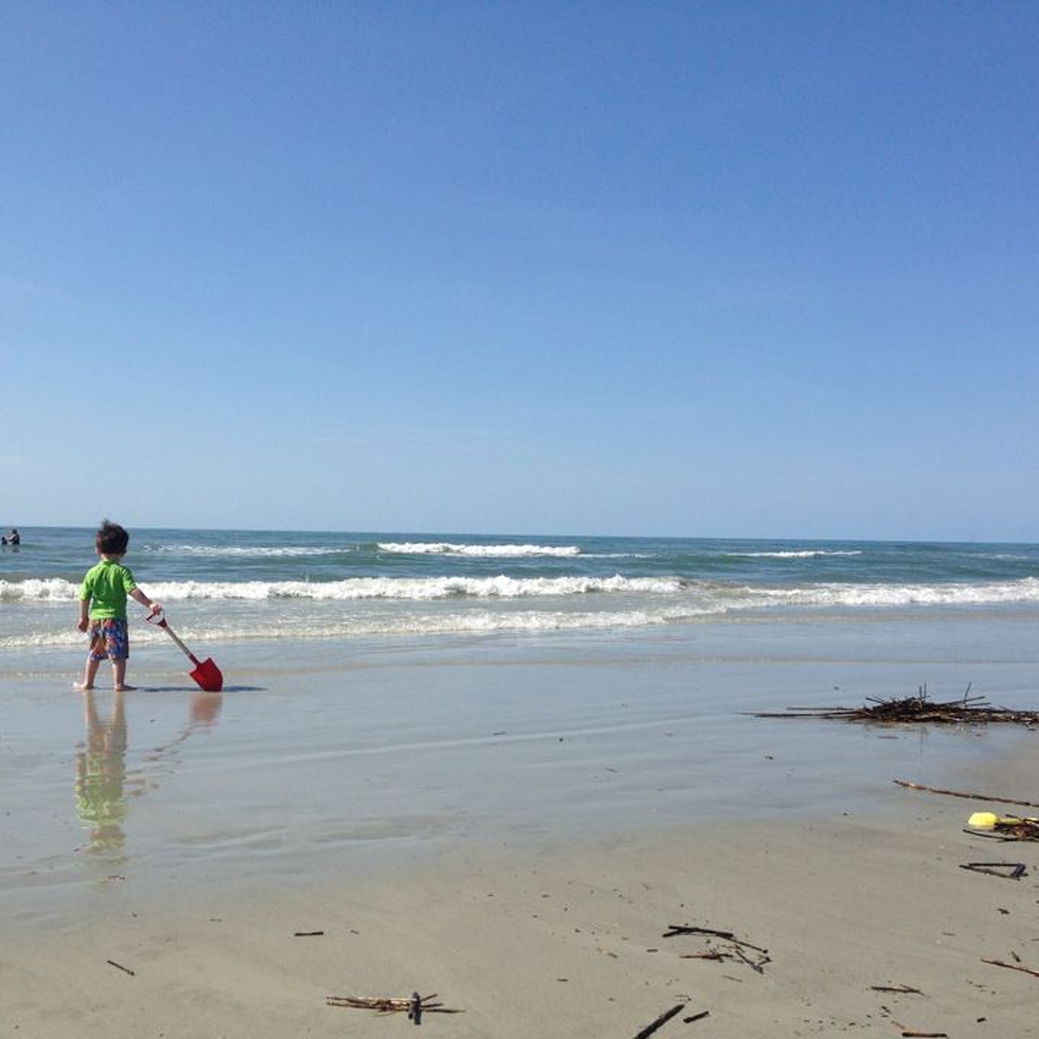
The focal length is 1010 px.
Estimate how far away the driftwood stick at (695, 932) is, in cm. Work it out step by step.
Opposite edges: (663, 933), (735, 936)
Actual size ~ 24.6 cm
Apparent size = sqrt((735 - 663)**2 + (936 - 933)**2) = 72 px
Depth = focal length * actual size / apparent size = 1010 * 24.6 / 72 = 345.1 cm
